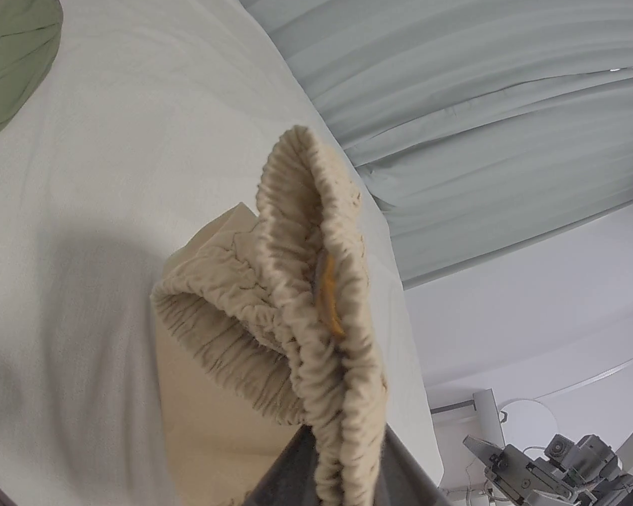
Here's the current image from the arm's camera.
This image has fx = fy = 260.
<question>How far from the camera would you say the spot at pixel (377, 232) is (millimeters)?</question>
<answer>1195</answer>
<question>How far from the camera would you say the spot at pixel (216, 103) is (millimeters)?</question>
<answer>375</answer>
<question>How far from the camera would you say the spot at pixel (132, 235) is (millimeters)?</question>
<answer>196</answer>
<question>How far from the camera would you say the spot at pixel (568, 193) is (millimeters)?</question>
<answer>1337</answer>
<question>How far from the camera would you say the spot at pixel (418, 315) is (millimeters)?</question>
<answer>2074</answer>
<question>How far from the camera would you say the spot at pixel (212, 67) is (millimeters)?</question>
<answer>398</answer>
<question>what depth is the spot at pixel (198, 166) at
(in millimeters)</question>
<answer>296</answer>
